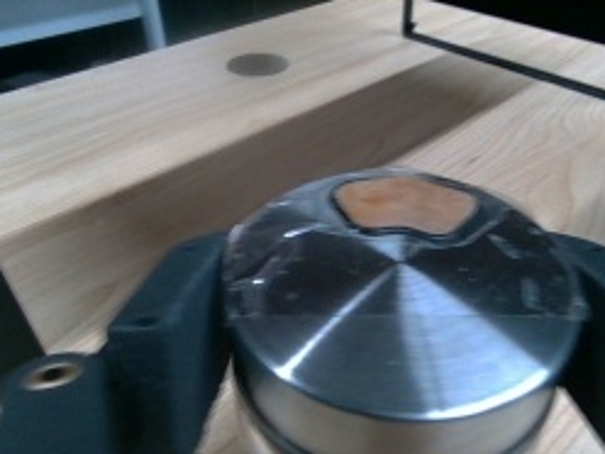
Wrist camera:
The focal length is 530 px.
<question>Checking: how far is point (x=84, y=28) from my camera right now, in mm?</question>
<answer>1140 mm</answer>
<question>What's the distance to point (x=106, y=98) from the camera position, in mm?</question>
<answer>384 mm</answer>
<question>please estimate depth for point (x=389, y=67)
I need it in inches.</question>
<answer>16.8 in</answer>
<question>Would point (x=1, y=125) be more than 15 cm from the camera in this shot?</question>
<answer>yep</answer>
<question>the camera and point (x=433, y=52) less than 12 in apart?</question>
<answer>nope</answer>
